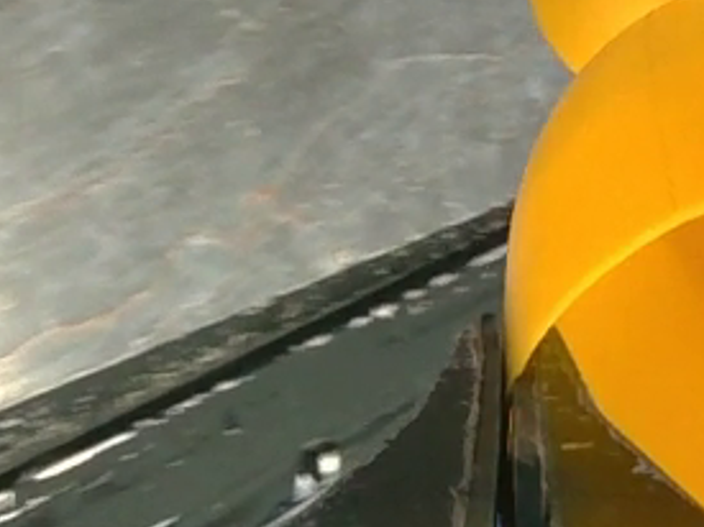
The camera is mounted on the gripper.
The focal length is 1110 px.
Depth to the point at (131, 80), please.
Approx. 37.9 cm
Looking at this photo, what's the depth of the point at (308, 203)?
Approx. 42.9 cm
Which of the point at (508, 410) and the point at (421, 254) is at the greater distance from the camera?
The point at (421, 254)
